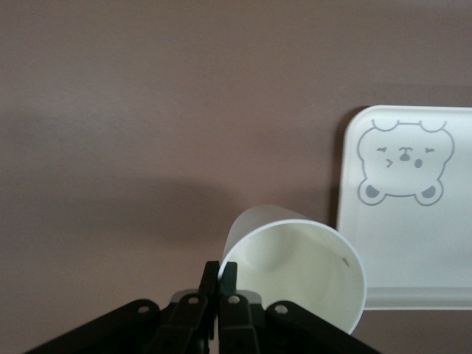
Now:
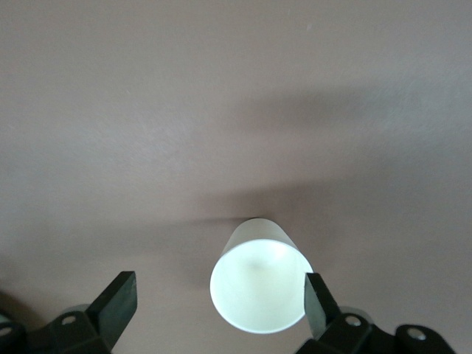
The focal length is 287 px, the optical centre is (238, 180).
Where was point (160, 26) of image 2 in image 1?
out of view
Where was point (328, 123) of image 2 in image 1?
[34, 59]
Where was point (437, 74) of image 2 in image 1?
[142, 34]
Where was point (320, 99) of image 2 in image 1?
[26, 32]
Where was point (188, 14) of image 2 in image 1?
out of view
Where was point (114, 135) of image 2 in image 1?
out of view
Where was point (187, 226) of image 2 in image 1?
out of view
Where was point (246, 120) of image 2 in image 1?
out of view
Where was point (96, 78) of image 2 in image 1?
out of view
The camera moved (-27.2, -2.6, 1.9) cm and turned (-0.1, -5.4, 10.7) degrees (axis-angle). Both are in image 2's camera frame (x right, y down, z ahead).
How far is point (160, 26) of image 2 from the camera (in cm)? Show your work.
Same point in image 1: out of view, so can't triangulate
Estimated depth ≈ 25.8 cm
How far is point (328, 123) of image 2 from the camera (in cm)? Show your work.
Same point in image 1: (34, 59)
Lens distortion: small
Corrected for the turn = (34, 59) rotated by (0.1, 5.4, -10.7) degrees = (55, 101)
Shift in x = 55 - 328 = -273 px
Pixels from centre = 55 - 238 = -183 px
Depth = (focal length × move right - pixels from centre × move ahead) / shift = (287 × (-27.2) - (-183) × 1.9) / (-273) = (-7806.4 - (-347.7)) / (-273) = -7458.7 / (-273) = 27.3 cm
